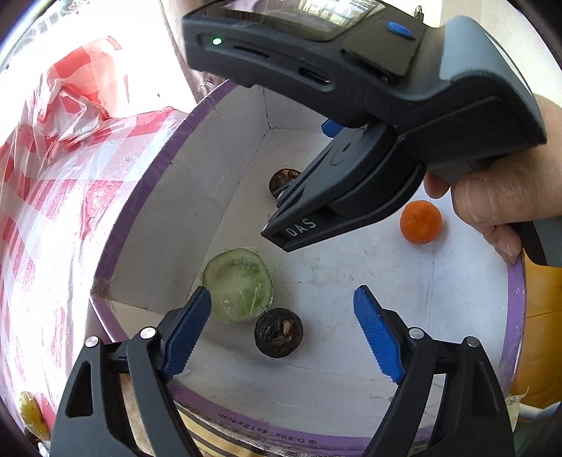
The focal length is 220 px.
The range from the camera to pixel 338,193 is 6.6 cm.
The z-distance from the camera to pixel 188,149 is 16.2 cm.
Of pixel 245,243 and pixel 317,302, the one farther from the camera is pixel 245,243.
